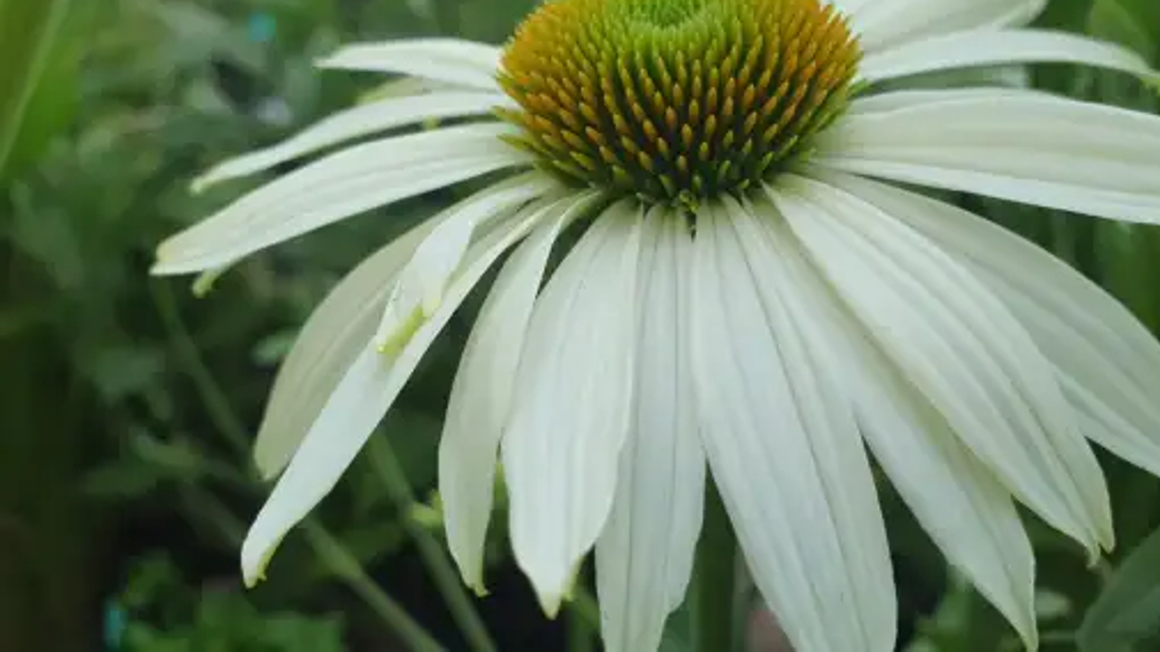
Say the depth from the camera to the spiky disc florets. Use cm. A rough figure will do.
18
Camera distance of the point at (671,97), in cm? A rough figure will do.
18
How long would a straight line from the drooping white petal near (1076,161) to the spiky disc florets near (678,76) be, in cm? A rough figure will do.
4
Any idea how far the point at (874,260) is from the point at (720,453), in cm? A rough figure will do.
2
